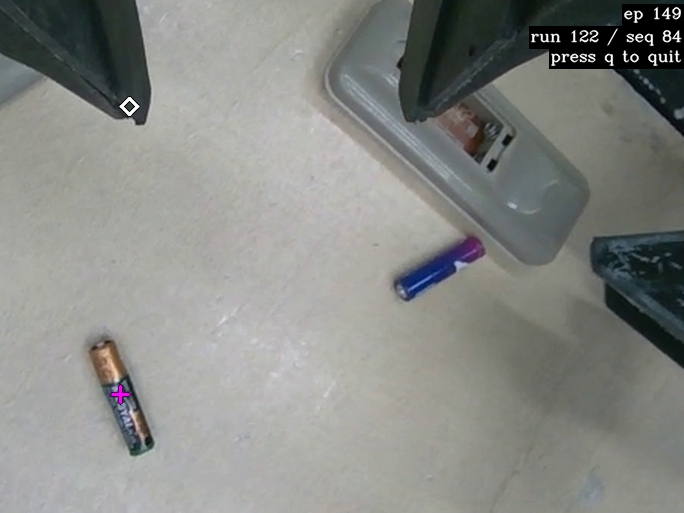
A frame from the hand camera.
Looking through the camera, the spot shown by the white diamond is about 0.125 meters away.
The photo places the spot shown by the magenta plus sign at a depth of 0.227 meters.
